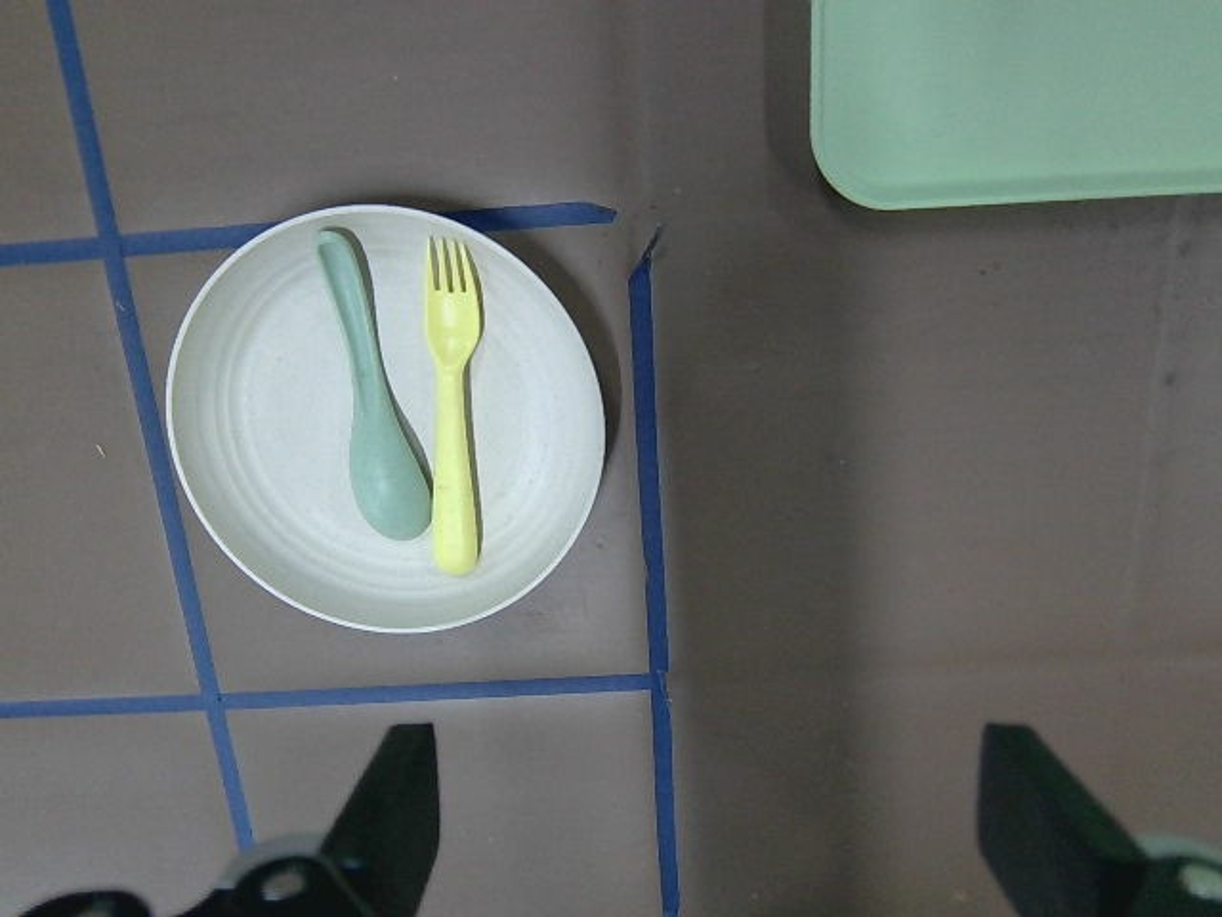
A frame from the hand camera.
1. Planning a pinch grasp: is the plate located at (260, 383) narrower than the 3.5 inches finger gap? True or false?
False.
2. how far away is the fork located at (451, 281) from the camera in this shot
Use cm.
40.2 centimeters.
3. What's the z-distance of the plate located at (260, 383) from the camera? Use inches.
16.8 inches.
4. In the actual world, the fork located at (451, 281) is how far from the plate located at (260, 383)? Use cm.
10.9 centimeters.
